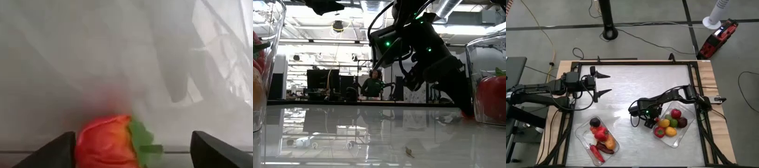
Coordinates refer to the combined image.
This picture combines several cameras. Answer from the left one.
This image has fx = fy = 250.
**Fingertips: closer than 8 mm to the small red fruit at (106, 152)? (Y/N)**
N.

